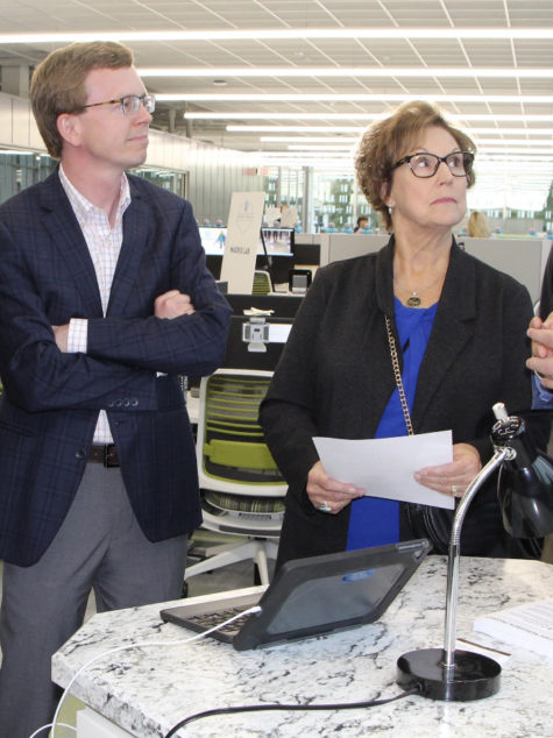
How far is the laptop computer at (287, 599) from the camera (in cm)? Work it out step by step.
Endpoints: (160, 615), (426, 556)
Physical size ≈ 35.2 cm
Size in the image = √((426 - 160)² + (615 - 556)²) = 272 px
Focal length ≈ 980 px
Depth = focal length · physical size / size in the image = 980 · 35.2 / 272 = 126.8 cm
